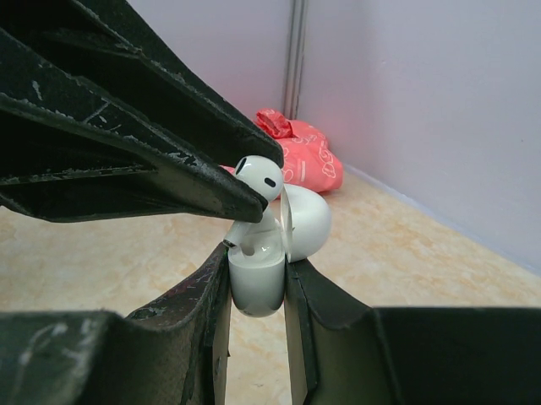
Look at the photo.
Query: Camera distance of the charging case at (x=255, y=286)?
Result: about 11.1 centimeters
Query: Looking at this photo, what's the depth of the white earbud at (x=259, y=176)?
Result: about 10.5 centimeters
Query: Which is the far one, the lid at (x=306, y=221) or the spot at (x=62, y=294)?
Result: the spot at (x=62, y=294)
Query: How far off is the spot at (x=19, y=203) from whoever took this picture?
Result: about 10.4 centimeters
Query: What depth does the camera see the spot at (x=36, y=226) at?
Result: about 53.5 centimeters
